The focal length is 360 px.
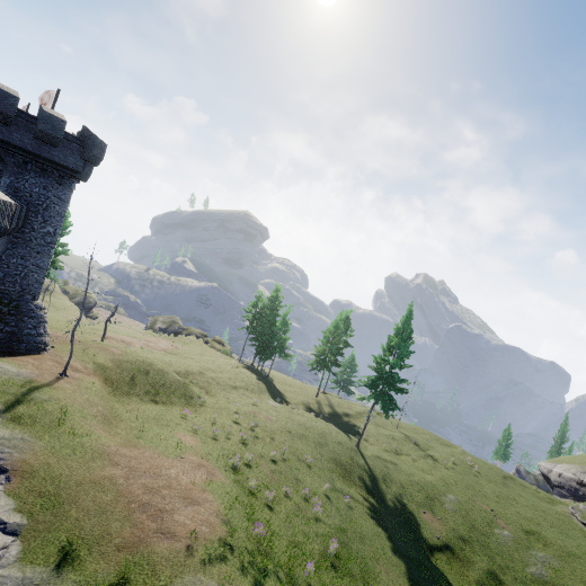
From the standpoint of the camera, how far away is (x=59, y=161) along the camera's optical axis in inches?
994

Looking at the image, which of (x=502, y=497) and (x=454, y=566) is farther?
(x=502, y=497)

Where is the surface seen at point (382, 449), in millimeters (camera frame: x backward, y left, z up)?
(-40403, -10368, -17964)

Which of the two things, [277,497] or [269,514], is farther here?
[277,497]

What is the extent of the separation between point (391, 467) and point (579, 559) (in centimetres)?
1610

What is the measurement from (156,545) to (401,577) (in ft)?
52.3

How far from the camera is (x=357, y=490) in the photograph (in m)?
28.9

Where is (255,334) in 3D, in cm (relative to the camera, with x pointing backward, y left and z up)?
(-5287, 531, -615)

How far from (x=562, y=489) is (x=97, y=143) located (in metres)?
63.4

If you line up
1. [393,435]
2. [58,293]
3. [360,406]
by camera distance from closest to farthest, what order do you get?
[393,435] < [360,406] < [58,293]

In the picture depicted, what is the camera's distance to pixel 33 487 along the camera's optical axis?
1449 centimetres

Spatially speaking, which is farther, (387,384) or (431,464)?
(431,464)

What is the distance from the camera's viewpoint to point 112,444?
18.9m

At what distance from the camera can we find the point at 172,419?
1006 inches

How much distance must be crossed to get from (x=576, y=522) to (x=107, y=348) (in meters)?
48.5

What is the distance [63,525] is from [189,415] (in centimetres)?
1446

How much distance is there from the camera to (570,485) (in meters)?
43.7

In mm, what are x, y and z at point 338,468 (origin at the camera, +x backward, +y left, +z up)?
(-30393, -3999, -15072)

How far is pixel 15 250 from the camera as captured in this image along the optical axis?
82.5 ft

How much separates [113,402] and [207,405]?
8.30 m

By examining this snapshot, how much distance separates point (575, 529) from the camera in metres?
33.2

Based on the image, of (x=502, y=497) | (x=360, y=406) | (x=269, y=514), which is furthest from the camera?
(x=360, y=406)

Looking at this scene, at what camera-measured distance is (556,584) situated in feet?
82.8
